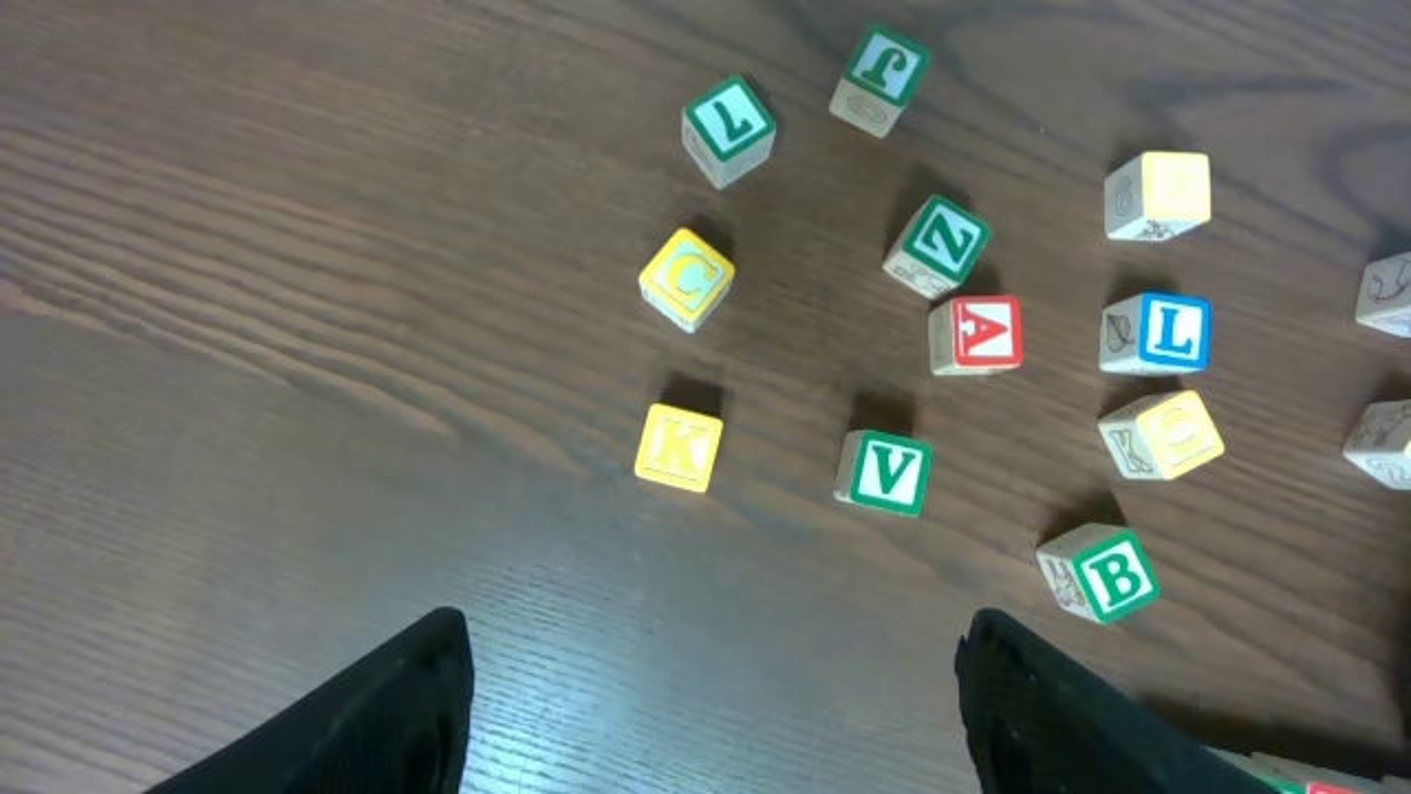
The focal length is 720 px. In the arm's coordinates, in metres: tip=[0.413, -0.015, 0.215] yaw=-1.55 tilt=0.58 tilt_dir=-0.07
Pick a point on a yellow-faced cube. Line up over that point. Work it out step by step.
Yellow-faced cube: pixel (688, 276)
Spot straight below the gripper: (676, 534)
Offset right in the image ≈ 0.003 m
Offset up in the image ≈ 0.107 m
Image right, in the arm's axes = (cos(yaw), sin(yaw)) = (cos(-1.55), sin(-1.55)) = (0.021, -1.000)
Image up, in the arm's axes = (-sin(yaw), cos(yaw)) = (1.000, 0.021)
Move = offset right · image right + offset up · image up = 0.003 · (0.021, -1.000) + 0.107 · (1.000, 0.021) = (0.107, -0.001) m
Goal = tip + move = (0.413, -0.015) + (0.107, -0.001) = (0.520, -0.016) m
Distance to move = √(0.107² + (-0.001)²) = 0.107 m
Lined up before the move (within 0.02 m)? 0.107 ≥ 0.02, so no
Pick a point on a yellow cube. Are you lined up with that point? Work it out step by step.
Yellow cube: pixel (1162, 440)
Spot straight below the gripper: (676, 534)
Offset right in the image ≈ 0.202 m
Offset up in the image ≈ 0.042 m
Image right, in the arm's axes = (cos(yaw), sin(yaw)) = (cos(-1.55), sin(-1.55)) = (0.021, -1.000)
Image up, in the arm's axes = (-sin(yaw), cos(yaw)) = (1.000, 0.021)
Move = offset right · image right + offset up · image up = 0.202 · (0.021, -1.000) + 0.042 · (1.000, 0.021) = (0.046, -0.201) m
Goal = tip + move = (0.413, -0.015) + (0.046, -0.201) = (0.459, -0.216) m
Distance to move = √(0.046² + (-0.201)²) = 0.206 m
Lined up (within 0.02 m)? 0.206 ≥ 0.02, so no
